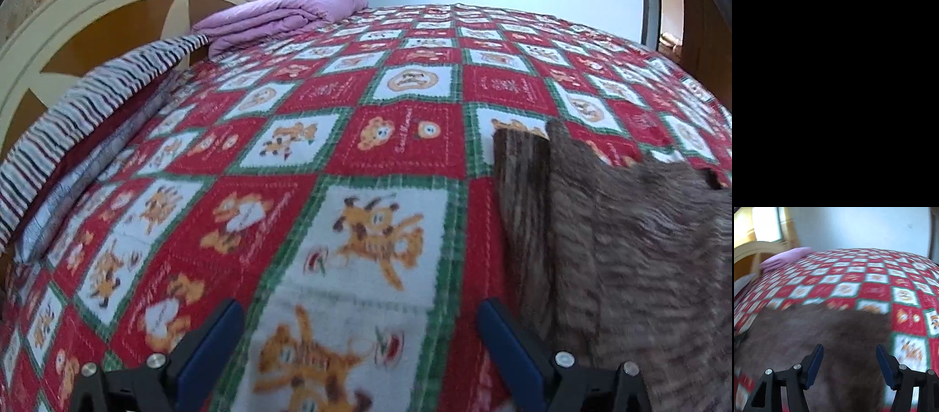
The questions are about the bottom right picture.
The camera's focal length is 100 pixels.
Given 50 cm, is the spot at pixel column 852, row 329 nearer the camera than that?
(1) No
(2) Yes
(2)
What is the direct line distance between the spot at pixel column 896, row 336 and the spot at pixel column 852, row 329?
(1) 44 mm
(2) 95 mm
(2)
